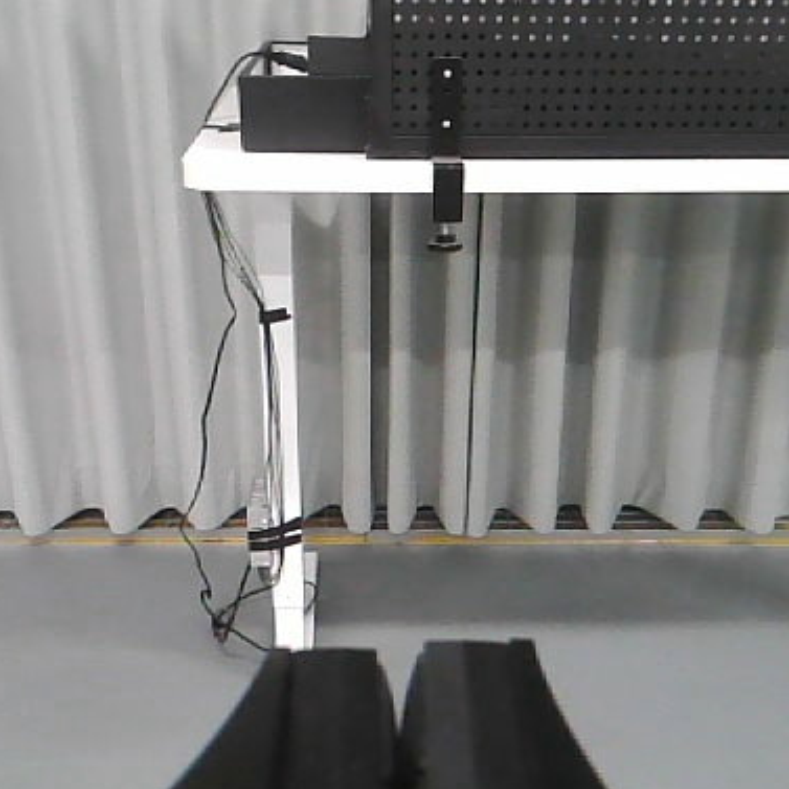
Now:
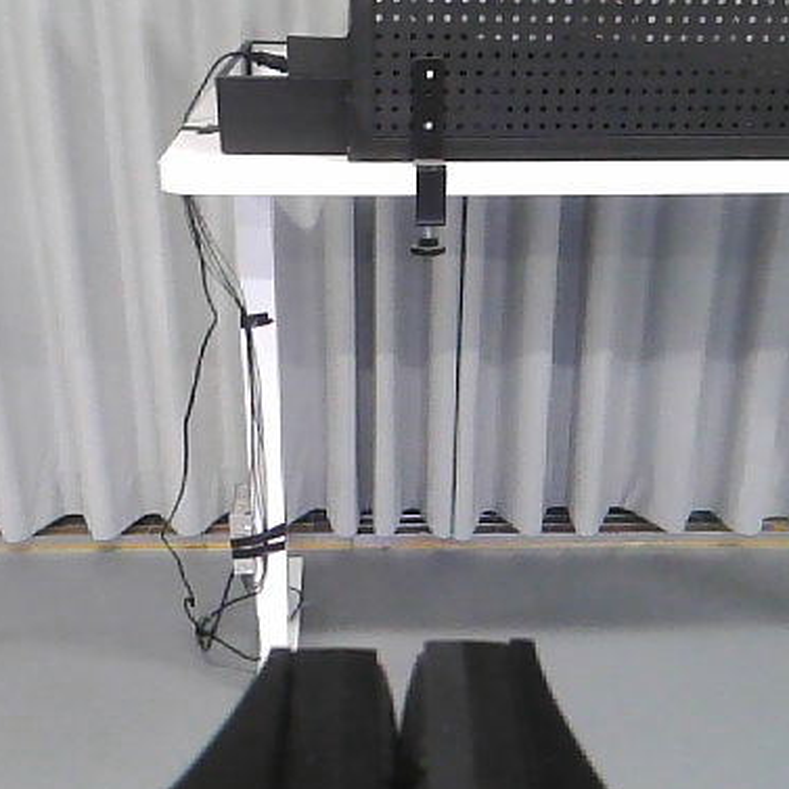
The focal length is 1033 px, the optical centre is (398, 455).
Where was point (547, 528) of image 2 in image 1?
[560, 525]
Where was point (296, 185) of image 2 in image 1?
[314, 182]
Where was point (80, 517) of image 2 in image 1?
[98, 511]
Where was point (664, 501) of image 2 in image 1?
[677, 499]
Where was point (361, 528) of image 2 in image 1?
[375, 524]
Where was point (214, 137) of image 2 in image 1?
[235, 135]
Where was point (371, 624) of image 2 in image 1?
[385, 619]
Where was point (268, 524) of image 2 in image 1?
[285, 517]
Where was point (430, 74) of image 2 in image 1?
[447, 73]
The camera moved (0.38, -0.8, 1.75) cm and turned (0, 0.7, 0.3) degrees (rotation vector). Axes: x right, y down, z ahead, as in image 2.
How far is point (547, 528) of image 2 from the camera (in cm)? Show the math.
In image 1: (560, 525)
Lens distortion: small
Corrected for the turn = (560, 525) rotated by (0, -0.7, -0.3) degrees = (547, 524)
Shift in y = 524 - 528 = -4 px, too small to triangulate
Depth ≈ 201.2 cm
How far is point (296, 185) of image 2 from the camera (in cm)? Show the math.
In image 1: (314, 182)
Lens distortion: small
Corrected for the turn = (314, 182) rotated by (0, -0.7, -0.3) degrees = (300, 182)
Shift in x = 300 - 296 = 4 px, too small to triangulate
Depth ≈ 99.3 cm
